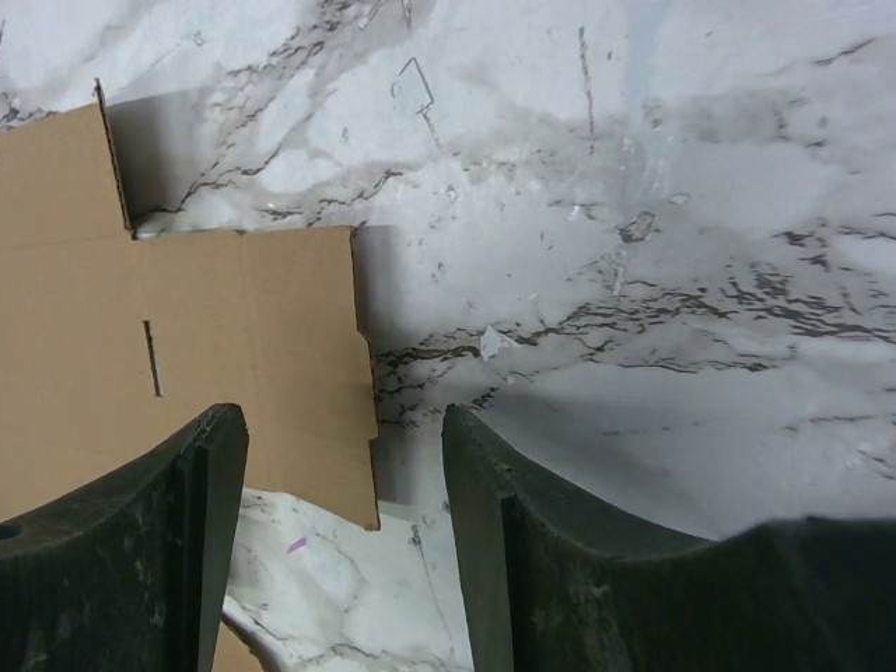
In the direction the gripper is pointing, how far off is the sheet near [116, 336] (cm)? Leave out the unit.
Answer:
7.1
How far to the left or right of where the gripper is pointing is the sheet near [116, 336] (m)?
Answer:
left 0.090
